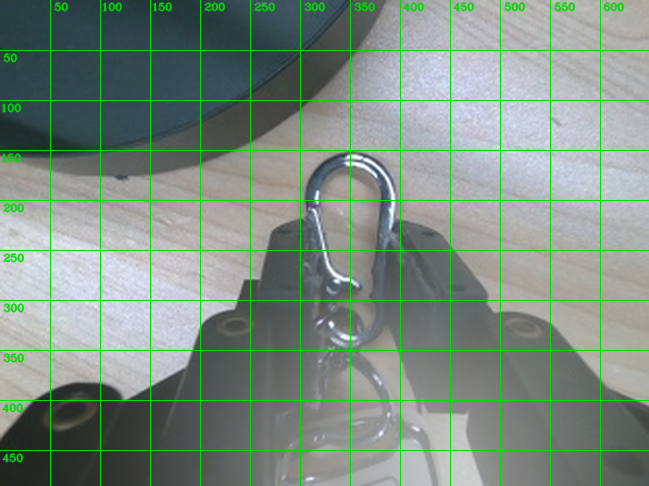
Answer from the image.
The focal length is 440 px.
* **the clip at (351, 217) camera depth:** 11.0 cm
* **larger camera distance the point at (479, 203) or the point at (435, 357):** the point at (479, 203)
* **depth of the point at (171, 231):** 11.2 cm
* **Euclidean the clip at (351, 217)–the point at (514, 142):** 4.4 cm
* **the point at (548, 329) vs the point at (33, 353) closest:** the point at (548, 329)
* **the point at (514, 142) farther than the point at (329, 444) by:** 2.3 cm
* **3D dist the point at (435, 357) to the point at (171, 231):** 7.2 cm
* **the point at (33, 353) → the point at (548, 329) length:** 12.1 cm
